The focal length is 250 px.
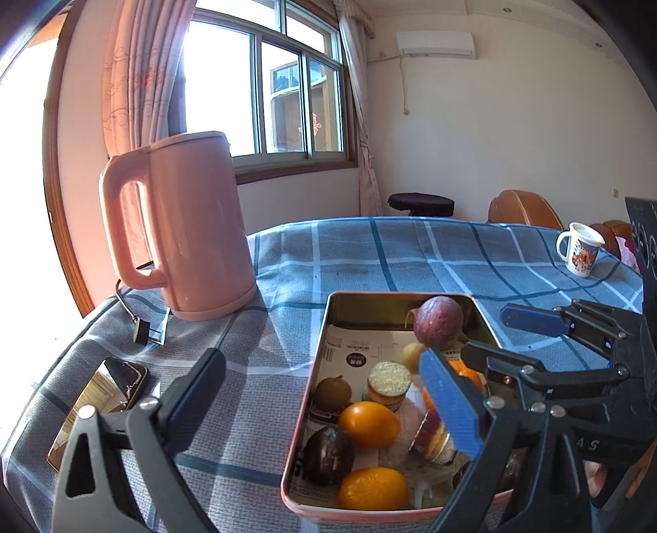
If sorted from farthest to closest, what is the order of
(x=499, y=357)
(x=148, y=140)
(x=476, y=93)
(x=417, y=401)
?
(x=476, y=93) > (x=148, y=140) > (x=417, y=401) > (x=499, y=357)

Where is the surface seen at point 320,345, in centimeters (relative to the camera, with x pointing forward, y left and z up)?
(18.3, 0.1, -4.8)

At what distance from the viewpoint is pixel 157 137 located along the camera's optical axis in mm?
627

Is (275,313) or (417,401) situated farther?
(275,313)

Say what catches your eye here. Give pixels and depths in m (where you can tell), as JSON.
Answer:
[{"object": "phone", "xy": [100, 399]}, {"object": "worktop", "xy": [369, 253], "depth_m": 0.397}, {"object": "printed mug", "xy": [579, 248]}, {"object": "metal tray", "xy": [313, 390]}, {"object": "pink kettle", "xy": [193, 229], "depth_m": 0.261}]

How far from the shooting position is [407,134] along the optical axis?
2.105 m

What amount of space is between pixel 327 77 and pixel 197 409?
2516mm

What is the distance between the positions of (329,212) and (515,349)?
1893 mm

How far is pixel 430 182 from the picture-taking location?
87.32 inches

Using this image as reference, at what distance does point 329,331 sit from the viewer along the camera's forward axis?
0.252 metres

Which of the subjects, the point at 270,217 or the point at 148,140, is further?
the point at 270,217

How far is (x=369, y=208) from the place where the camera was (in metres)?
2.392

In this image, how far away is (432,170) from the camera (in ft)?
7.077

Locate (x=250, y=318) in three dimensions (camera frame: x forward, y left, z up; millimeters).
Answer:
(286, 84, -45)

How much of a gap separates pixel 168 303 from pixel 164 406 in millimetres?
271

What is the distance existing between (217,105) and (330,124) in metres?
1.279

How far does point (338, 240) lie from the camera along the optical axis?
41.3 centimetres

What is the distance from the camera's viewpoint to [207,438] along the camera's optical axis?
0.147 meters
